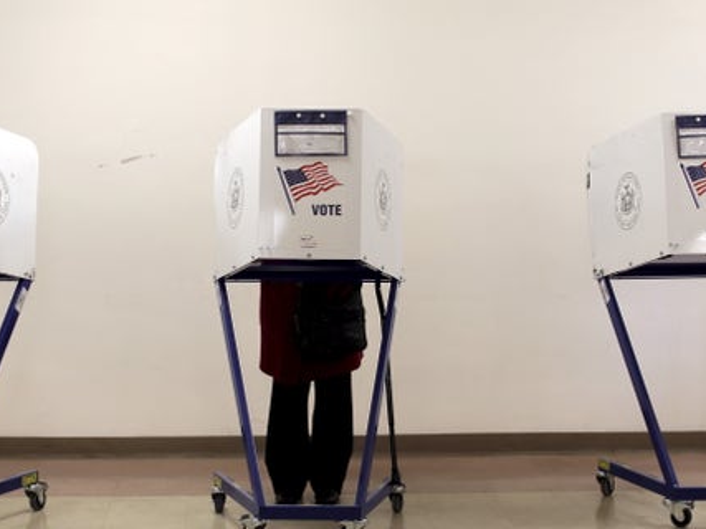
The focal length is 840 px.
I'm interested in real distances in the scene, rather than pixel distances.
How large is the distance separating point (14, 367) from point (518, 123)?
2.32 meters

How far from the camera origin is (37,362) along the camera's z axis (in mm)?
3344

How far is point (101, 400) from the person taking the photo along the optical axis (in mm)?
3368

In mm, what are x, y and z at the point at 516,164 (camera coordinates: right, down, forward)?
(687, -421, 3577)

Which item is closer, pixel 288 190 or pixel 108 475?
pixel 288 190

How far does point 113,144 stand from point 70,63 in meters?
0.38

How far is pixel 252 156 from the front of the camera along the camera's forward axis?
2105 millimetres

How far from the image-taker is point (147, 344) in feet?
11.2

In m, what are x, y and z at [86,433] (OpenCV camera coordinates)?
(-1.08, 0.69, 3.35)

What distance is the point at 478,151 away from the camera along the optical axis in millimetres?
3569

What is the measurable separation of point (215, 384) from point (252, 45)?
1.42m

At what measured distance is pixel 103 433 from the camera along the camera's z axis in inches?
132

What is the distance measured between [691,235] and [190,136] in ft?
6.52

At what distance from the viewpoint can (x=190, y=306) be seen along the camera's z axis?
3.42 meters

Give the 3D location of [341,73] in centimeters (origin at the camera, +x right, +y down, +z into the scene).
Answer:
(-5, -80, 352)

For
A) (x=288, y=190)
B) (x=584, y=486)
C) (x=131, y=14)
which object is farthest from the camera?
(x=131, y=14)

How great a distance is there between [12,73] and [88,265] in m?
0.86

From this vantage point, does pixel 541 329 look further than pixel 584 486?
Yes

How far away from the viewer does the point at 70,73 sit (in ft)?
11.2

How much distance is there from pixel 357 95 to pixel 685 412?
191 cm

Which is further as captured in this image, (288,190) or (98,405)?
(98,405)

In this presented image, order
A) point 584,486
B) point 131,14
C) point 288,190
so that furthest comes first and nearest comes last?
point 131,14
point 584,486
point 288,190

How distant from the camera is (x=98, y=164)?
11.2 feet
